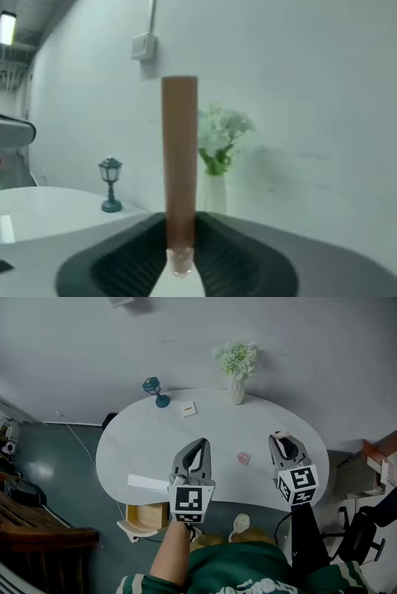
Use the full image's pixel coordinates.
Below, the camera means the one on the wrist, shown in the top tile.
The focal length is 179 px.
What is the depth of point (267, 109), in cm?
36.7
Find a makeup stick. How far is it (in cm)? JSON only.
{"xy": [178, 160], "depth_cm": 8.7}
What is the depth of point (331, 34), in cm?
28.5
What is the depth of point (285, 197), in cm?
32.9
